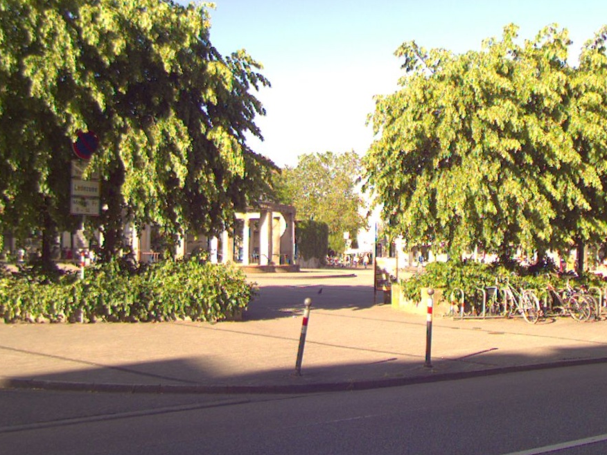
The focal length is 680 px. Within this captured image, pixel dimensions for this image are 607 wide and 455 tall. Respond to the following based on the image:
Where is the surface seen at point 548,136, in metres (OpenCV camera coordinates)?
(5.65, -2.01, 15.51)

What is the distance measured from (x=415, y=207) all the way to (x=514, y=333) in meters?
4.83

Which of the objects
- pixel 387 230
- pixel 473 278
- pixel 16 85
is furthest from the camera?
pixel 387 230

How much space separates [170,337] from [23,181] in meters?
4.82

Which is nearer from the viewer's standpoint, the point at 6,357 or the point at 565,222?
the point at 6,357

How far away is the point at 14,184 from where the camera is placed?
43.4 ft

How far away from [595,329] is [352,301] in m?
6.50

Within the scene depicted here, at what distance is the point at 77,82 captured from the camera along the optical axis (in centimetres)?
1305

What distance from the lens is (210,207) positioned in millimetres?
14845

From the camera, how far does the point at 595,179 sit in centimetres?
1728

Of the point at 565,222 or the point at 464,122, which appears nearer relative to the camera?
the point at 464,122

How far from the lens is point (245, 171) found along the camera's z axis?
14847 millimetres

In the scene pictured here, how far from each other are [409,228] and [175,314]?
591 cm

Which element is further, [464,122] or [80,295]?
[464,122]

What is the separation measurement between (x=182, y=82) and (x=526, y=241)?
8488mm

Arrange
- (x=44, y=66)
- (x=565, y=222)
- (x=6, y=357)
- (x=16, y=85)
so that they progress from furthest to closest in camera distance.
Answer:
(x=565, y=222)
(x=16, y=85)
(x=44, y=66)
(x=6, y=357)

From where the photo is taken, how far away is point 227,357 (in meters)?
9.59

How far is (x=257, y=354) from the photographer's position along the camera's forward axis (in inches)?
385

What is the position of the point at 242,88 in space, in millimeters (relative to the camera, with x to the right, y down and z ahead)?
(-1325, -2935, 15168)

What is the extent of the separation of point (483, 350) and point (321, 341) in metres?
2.61

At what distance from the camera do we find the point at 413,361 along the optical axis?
9.47 metres

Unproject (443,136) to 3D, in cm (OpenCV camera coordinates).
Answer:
(323, -202, 1560)

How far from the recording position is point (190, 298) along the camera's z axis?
46.4 feet
